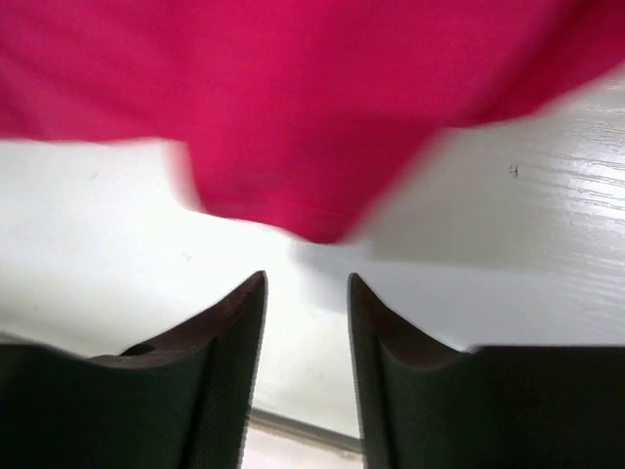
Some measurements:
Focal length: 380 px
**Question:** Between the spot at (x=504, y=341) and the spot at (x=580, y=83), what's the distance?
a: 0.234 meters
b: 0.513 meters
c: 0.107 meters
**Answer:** c: 0.107 meters

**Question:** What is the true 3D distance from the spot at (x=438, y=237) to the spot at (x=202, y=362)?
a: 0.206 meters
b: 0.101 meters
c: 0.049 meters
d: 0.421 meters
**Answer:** b: 0.101 meters

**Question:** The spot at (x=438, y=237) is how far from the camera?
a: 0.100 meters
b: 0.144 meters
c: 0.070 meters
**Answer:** b: 0.144 meters

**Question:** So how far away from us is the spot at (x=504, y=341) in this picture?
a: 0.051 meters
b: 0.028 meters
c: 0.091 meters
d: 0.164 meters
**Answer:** d: 0.164 meters

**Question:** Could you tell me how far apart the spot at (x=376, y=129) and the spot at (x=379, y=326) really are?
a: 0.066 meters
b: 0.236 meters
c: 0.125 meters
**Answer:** a: 0.066 meters

